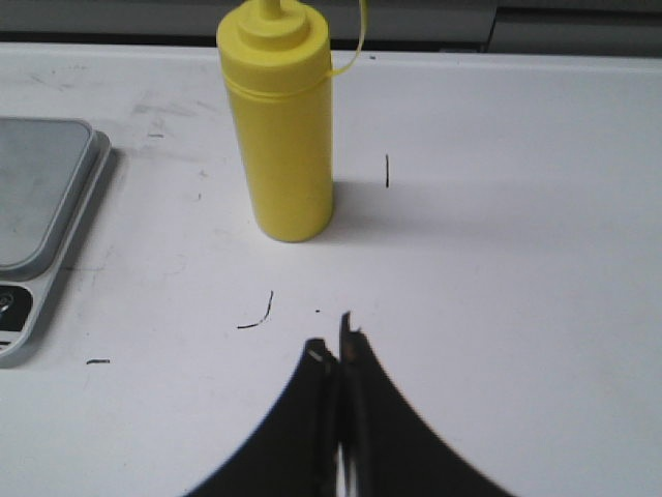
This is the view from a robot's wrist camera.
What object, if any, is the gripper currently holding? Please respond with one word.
Nothing
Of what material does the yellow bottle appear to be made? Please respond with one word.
Plastic
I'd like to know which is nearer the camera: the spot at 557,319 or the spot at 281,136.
The spot at 281,136
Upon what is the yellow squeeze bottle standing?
A white tabletop
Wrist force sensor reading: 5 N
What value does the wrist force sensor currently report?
5 N
